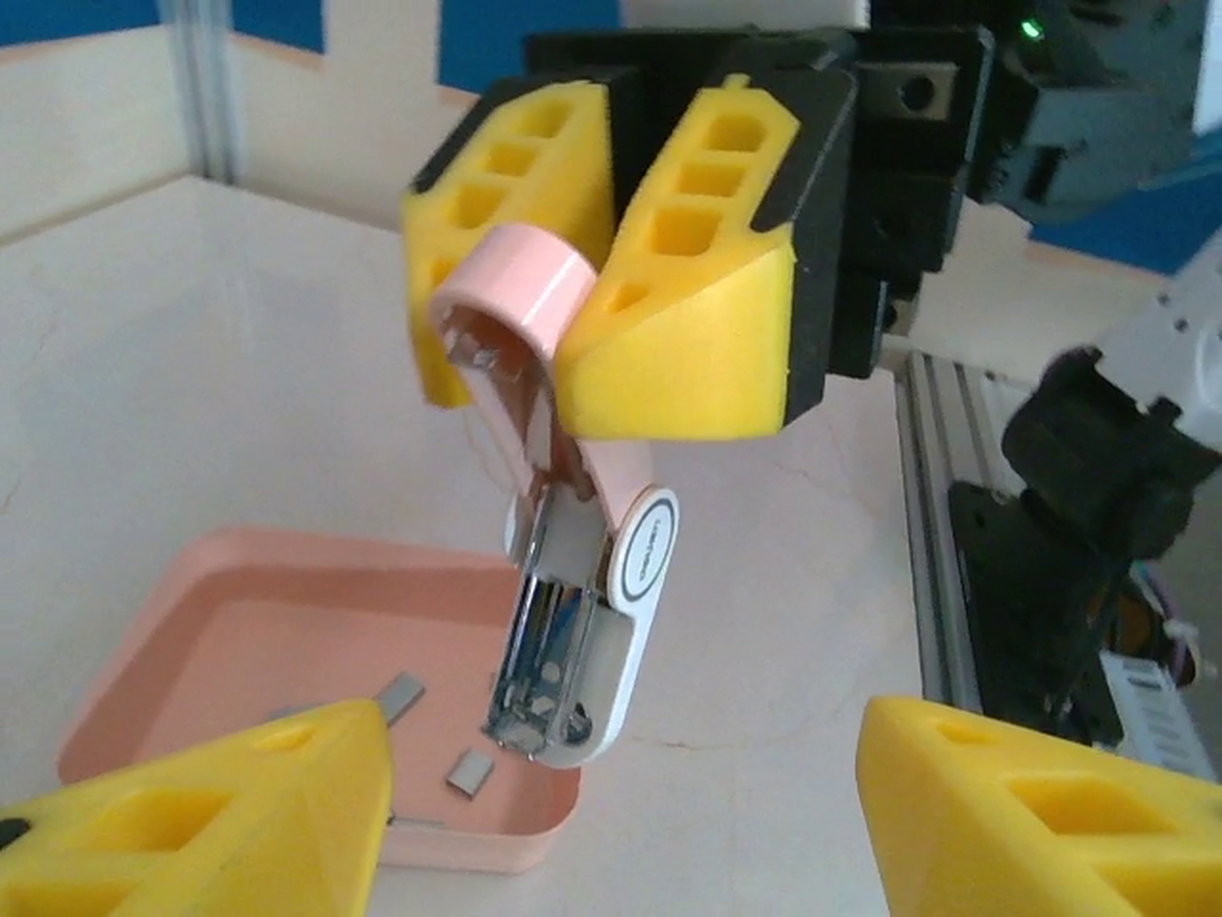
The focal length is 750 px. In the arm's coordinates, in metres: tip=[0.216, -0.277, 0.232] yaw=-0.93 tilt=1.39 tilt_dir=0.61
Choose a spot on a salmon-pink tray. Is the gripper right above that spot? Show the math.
Salmon-pink tray: pixel (264, 621)
Spot straight below the gripper: below the picture
Gap right in the picture ~ -0.137 m
Gap up in the picture ~ 0.184 m
Picture right, in the arm's axes = (cos(yaw), sin(yaw)) = (cos(-0.93), sin(-0.93)) = (0.598, -0.802)
Picture up, in the arm's axes = (-sin(yaw), cos(yaw)) = (0.802, 0.598)
Move = gap right * picture right + gap up * picture up = -0.137 * (0.598, -0.802) + 0.184 * (0.802, 0.598) = (0.066, 0.220) m
Target = tip + move = (0.216, -0.277) + (0.066, 0.220) = (0.282, -0.057) m
Distance to move = sqrt(0.066**2 + 0.220**2) = 0.230 m
Lined up (within 0.02 m)? 0.230 >= 0.02, so no
